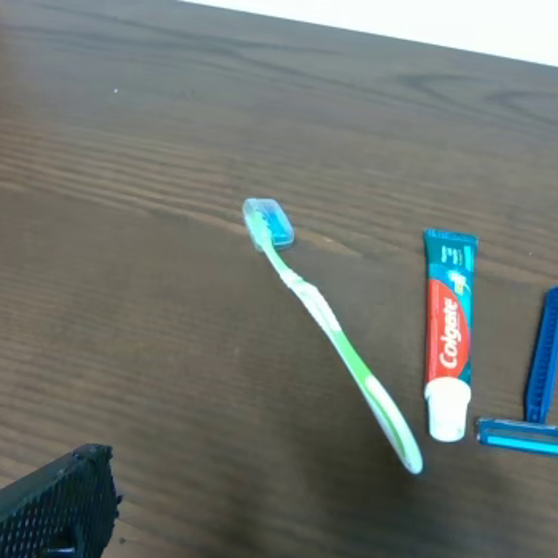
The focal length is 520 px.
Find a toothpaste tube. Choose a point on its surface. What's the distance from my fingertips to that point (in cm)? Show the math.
Where the fingertips would meet: at (345, 470), depth ≈ 9.5 cm
Toothpaste tube: at (450, 247), depth ≈ 32.2 cm
Ahead = object depth - fingertip depth = 32.2 - 9.5 = 22.7 cm
Right of the fingertips ≈ 6.3 cm
Down from the fingertips ≈ -5.9 cm
Total distance = √(ahead² + right² + down²) = √(22.7² + 6.3² + (-5.9)²) = 24.3 cm
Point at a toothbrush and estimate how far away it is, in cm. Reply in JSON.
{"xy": [267, 221], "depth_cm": 31.8}
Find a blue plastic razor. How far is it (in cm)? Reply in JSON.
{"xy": [528, 436], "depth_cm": 24.2}
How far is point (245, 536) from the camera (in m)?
0.207
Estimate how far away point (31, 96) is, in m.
0.410
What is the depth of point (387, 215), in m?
0.351
